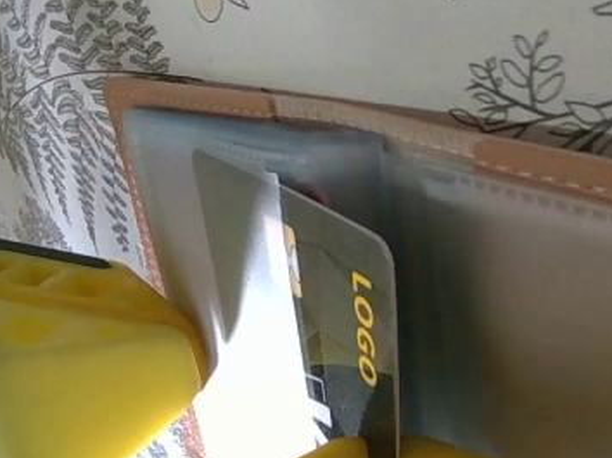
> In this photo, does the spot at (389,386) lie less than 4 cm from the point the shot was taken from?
no
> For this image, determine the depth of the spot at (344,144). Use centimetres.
about 9.2 cm
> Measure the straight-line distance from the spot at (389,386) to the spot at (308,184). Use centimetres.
about 2.8 cm
